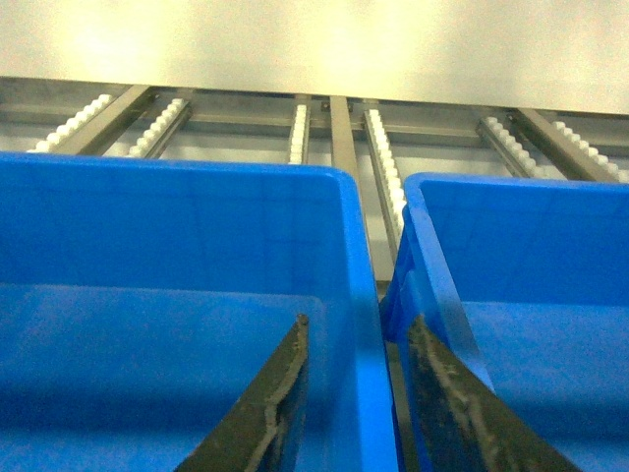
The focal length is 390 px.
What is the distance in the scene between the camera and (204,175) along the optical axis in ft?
1.116

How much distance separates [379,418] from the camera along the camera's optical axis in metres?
0.179

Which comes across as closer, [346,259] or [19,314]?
[346,259]

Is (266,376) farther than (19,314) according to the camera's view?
No

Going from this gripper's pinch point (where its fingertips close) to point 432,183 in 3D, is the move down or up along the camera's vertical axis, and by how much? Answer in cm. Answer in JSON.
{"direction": "up", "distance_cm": 7.9}

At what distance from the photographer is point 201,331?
1.309 ft

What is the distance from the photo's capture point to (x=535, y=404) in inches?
14.58

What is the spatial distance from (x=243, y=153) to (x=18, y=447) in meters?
0.762

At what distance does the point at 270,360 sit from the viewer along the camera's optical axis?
0.081 m

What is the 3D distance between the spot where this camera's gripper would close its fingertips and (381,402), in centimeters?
10.0

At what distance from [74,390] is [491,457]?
39.2cm

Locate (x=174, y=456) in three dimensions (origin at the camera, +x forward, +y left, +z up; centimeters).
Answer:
(31.3, 11.4, -16.6)

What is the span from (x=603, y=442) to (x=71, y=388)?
47.6cm

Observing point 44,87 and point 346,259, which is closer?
point 346,259

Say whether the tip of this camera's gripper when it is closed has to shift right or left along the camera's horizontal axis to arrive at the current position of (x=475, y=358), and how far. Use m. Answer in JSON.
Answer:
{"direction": "right", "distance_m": 0.073}

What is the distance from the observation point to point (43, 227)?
14.88 inches

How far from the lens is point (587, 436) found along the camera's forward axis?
0.352m

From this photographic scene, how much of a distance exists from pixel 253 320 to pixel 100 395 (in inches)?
5.88

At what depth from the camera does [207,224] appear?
0.373m

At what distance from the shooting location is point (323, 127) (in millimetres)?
908

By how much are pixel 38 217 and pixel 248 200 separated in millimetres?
201

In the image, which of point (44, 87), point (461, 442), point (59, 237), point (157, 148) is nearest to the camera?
point (461, 442)

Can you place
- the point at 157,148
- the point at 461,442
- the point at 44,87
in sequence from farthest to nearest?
the point at 44,87 > the point at 157,148 > the point at 461,442

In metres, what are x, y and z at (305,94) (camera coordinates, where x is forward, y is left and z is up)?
(0.923, 0.032, 0.357)

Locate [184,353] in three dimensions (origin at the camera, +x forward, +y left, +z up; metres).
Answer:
(0.382, 0.130, -0.103)

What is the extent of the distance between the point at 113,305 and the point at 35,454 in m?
0.146

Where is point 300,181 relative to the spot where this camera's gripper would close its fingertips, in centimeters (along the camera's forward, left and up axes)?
(24.2, 2.5, 8.0)
